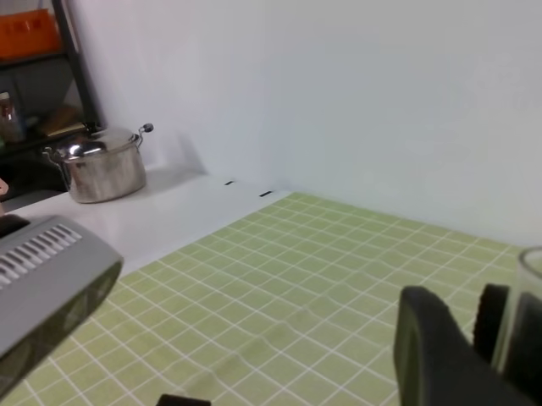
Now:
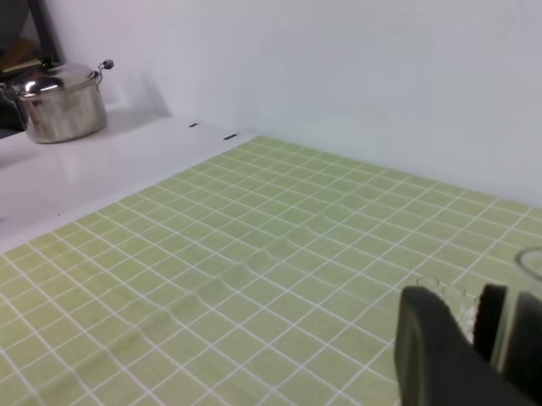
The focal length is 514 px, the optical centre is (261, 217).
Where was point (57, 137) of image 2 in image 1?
[99, 197]
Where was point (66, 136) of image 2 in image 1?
[107, 196]
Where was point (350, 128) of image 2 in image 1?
[386, 185]
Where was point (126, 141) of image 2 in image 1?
[165, 200]
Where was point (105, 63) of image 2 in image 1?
[145, 127]
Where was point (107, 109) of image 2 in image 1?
[147, 169]
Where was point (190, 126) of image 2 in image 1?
[225, 184]
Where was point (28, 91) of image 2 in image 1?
[72, 154]
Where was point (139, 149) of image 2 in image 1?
[177, 207]
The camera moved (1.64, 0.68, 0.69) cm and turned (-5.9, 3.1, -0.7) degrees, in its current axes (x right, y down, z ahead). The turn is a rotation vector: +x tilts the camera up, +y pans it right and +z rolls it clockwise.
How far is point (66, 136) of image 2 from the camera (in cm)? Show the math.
In image 1: (107, 196)
Lens distortion: small
Corrected for the turn = (107, 196) rotated by (5.9, -3.1, 0.7) degrees = (75, 140)
Parallax in x = 75 - 66 = 9 px, too small to triangulate
Depth ≈ 117.5 cm
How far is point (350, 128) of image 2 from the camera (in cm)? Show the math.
In image 1: (386, 185)
Lens distortion: small
Corrected for the turn = (386, 185) rotated by (5.9, -3.1, 0.7) degrees = (359, 133)
Parallax in x = 359 - 350 = 9 px, too small to triangulate
Depth ≈ 88.8 cm
